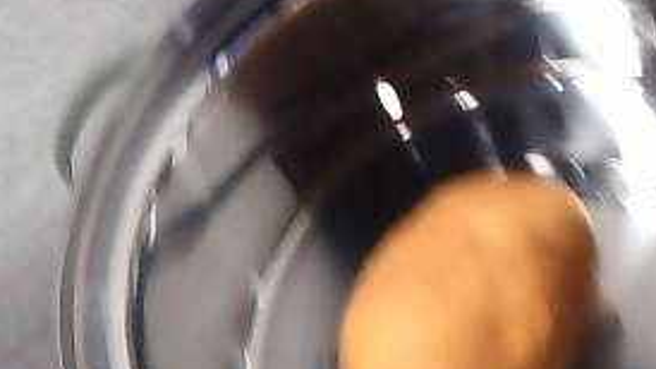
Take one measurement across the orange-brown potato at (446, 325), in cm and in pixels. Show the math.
Physical size ≈ 7.1 cm
Opposite edges: (341, 325), (592, 325)
Apparent size = 592 - 341 = 251 px
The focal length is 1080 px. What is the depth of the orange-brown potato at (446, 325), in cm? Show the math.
Depth = focal length * physical size / apparent size = 1080 * 7.1 / 251 = 30.5 cm
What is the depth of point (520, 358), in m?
0.291
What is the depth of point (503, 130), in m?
0.368
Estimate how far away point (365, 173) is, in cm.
37.8
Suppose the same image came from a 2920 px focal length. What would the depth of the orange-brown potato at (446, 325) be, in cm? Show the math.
Depth = focal length * physical size / apparent size = 2920 * 7.1 / 251 = 82.6 cm
